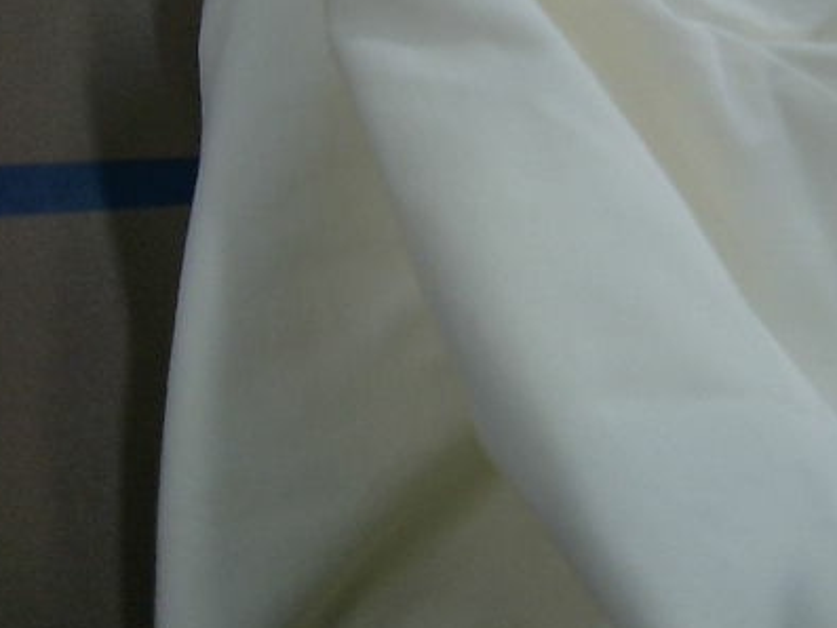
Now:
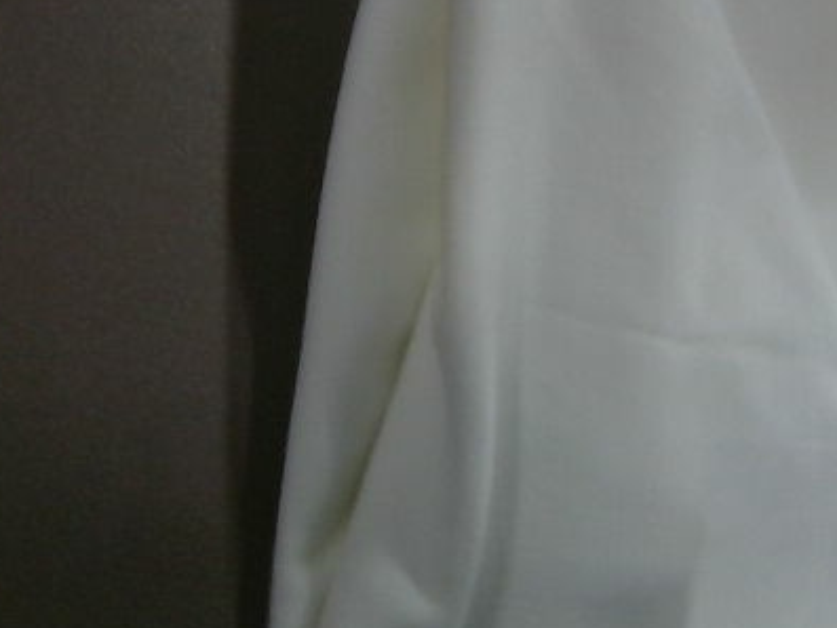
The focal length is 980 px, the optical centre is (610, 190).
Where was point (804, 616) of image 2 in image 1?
out of view
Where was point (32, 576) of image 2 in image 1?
out of view
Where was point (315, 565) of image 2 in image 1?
out of view
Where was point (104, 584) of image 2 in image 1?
out of view
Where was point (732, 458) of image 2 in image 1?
out of view
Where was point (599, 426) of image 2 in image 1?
out of view
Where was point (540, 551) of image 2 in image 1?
out of view
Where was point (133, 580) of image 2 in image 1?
out of view
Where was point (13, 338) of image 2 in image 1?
out of view
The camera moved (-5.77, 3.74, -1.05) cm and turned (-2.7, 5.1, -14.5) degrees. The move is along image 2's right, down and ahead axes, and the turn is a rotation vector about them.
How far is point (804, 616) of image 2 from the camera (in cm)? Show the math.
In image 1: out of view, so can't triangulate
Estimated depth ~ 20.2 cm
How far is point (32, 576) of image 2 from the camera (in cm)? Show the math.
In image 1: out of view, so can't triangulate
Estimated depth ~ 12.6 cm
